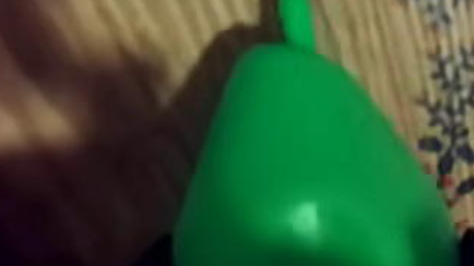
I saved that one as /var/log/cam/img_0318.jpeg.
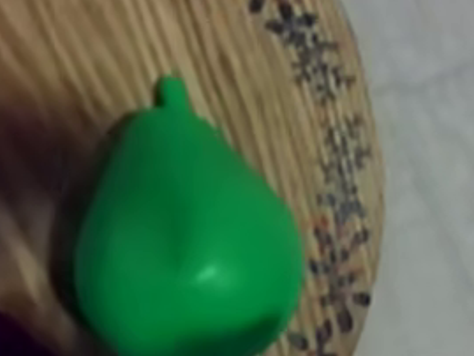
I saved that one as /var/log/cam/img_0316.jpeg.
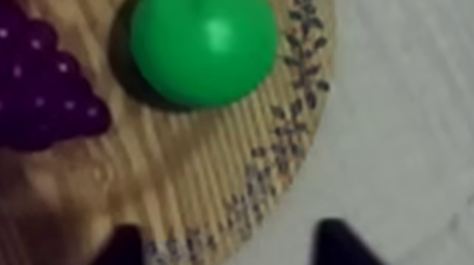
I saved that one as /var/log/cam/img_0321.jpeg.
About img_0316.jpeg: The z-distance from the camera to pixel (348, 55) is 260 mm.
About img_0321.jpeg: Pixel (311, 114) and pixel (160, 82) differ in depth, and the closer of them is pixel (160, 82).
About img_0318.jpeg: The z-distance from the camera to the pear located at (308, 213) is 107 mm.
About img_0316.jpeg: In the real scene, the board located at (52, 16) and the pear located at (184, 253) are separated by 107 mm, point to point.
